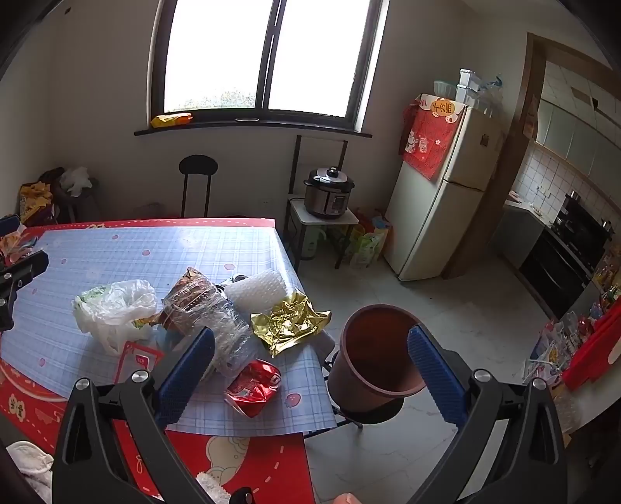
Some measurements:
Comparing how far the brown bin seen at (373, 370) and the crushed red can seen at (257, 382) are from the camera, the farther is the brown bin.
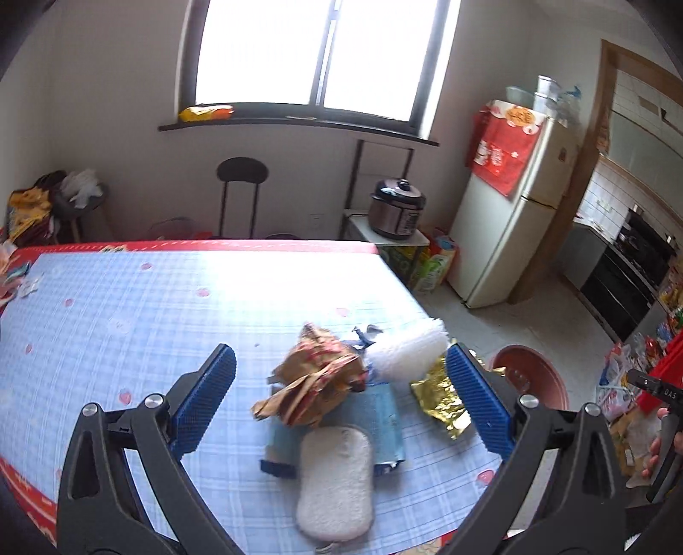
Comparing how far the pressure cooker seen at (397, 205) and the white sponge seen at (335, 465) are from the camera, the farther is the pressure cooker.
